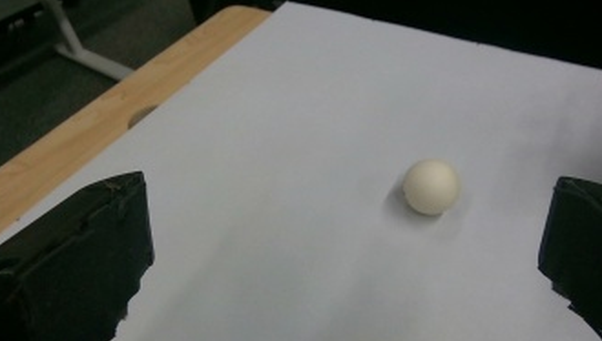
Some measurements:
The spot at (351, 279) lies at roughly 26.0 centimetres from the camera.
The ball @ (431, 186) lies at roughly 26.6 centimetres from the camera.
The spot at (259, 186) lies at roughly 31.8 centimetres from the camera.
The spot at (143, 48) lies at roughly 175.3 centimetres from the camera.
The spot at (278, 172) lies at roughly 32.7 centimetres from the camera.
